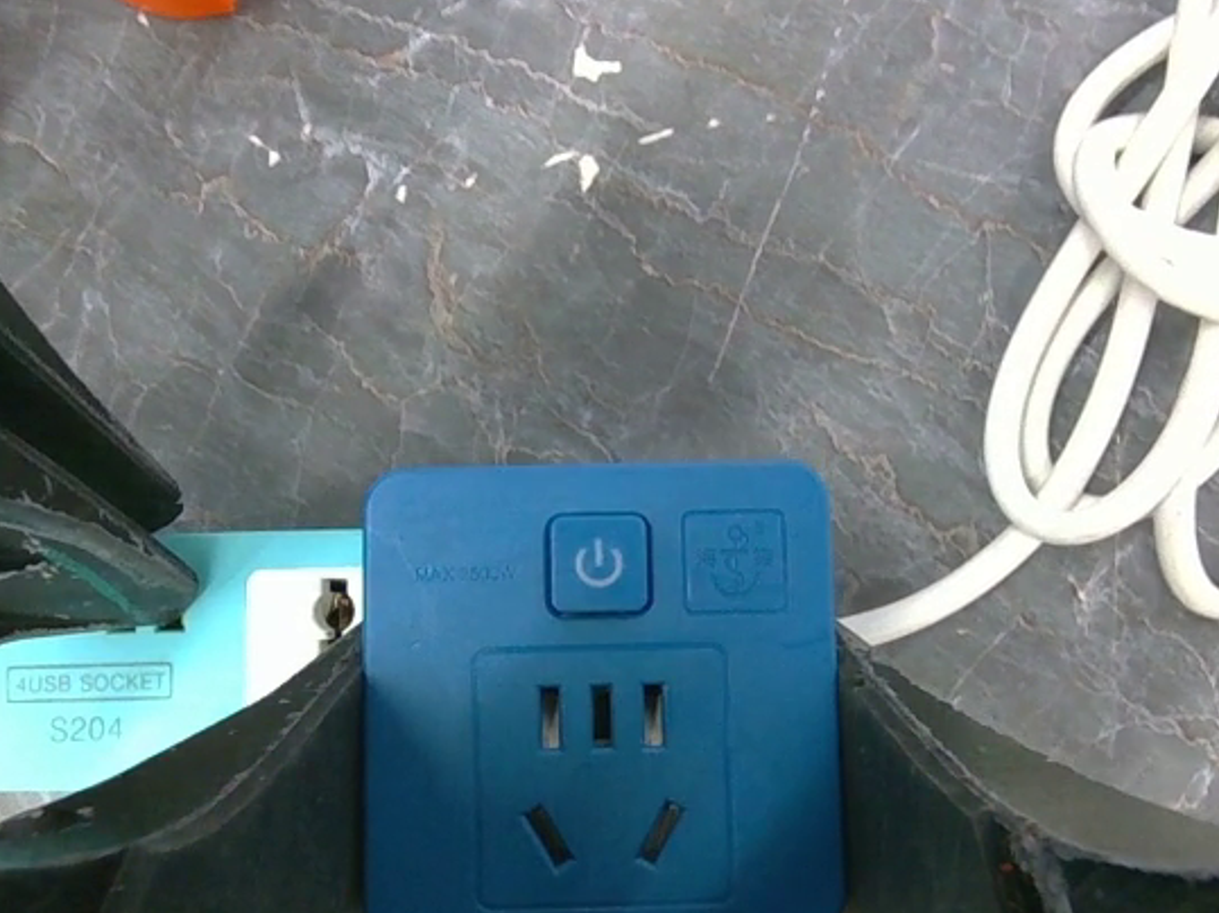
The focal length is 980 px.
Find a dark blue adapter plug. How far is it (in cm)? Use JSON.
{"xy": [602, 753], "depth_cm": 11.9}
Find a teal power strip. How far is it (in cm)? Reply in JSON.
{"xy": [59, 712], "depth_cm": 18.4}
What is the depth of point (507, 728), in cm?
11.9
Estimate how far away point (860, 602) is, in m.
0.210
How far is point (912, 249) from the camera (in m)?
0.215
